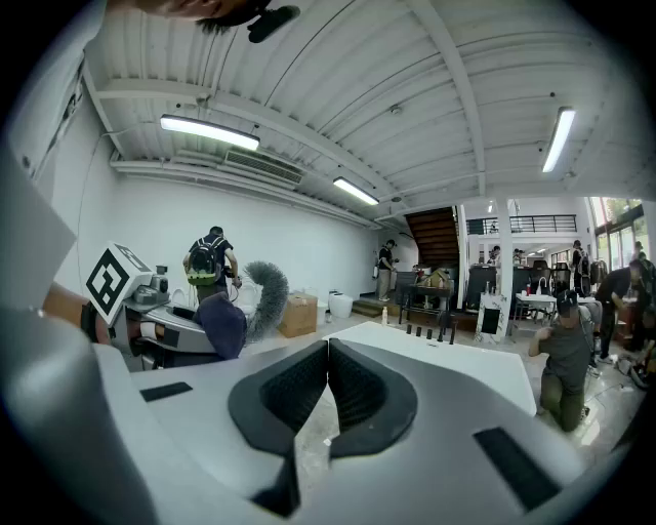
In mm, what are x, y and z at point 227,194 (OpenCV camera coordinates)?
(-1859, -1267, 2391)

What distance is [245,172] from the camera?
6.716 feet

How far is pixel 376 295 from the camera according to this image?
4.142 metres

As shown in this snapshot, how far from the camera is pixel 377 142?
1719mm

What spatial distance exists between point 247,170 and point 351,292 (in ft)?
11.544

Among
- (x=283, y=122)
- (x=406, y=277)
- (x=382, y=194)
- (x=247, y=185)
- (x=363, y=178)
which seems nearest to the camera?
(x=283, y=122)

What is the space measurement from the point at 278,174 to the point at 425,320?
3.807m

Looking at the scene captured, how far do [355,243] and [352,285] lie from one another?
1126 millimetres

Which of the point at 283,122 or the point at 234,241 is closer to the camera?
the point at 283,122

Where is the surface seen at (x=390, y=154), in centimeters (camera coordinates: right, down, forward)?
(89.7, -161.0, 191.7)

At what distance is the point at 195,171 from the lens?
1.721m

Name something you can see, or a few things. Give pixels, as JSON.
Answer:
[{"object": "cloth", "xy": [221, 323]}, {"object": "brush", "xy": [264, 295]}]

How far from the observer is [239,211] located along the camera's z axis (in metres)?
2.538

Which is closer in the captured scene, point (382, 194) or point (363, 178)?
point (363, 178)

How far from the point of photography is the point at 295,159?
213.4 centimetres

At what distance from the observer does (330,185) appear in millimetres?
2738

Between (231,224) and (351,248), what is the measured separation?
9.223 ft

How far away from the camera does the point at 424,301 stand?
2908mm
